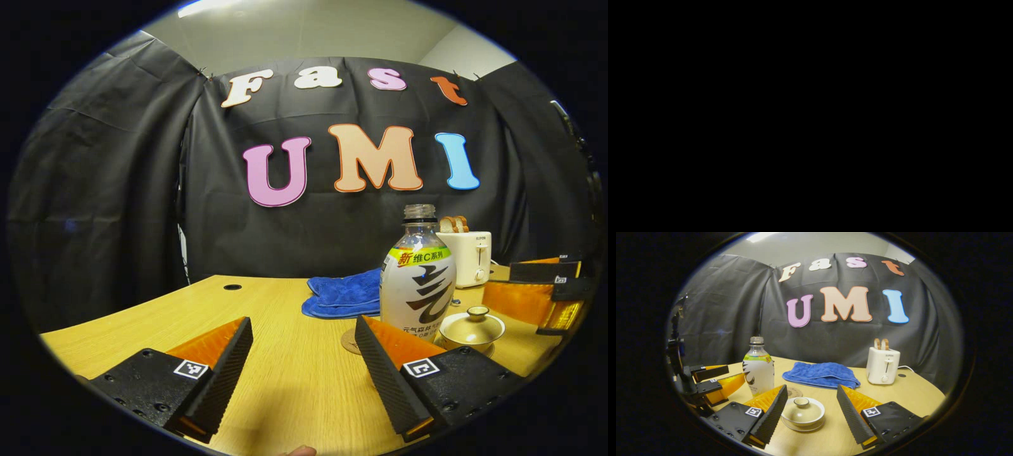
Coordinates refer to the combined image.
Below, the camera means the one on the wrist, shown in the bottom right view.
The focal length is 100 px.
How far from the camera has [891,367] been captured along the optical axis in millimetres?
310

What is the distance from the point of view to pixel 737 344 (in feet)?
2.59

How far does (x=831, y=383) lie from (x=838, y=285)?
831 millimetres

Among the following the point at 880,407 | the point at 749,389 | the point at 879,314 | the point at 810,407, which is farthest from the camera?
the point at 879,314

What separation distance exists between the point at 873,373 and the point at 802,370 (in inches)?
13.36

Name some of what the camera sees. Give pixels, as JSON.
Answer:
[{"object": "black cloth wall", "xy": [724, 309]}, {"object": "pale wooden table", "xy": [914, 393]}]

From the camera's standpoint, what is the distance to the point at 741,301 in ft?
2.58

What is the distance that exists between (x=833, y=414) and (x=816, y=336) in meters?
0.65

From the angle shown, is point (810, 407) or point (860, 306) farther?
point (860, 306)

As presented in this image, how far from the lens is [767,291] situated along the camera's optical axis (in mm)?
999

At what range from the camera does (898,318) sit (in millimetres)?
491

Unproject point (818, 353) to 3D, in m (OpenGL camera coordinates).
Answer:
(0.018, -0.066, -0.787)

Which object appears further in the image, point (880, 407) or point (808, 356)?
point (808, 356)

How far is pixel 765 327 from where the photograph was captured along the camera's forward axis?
39.59 inches

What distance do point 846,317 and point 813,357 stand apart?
1.435ft

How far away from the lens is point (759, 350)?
0.513 ft

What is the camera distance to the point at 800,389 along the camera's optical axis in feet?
1.11

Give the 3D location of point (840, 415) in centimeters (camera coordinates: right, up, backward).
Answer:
(6.4, -20.3, -19.5)
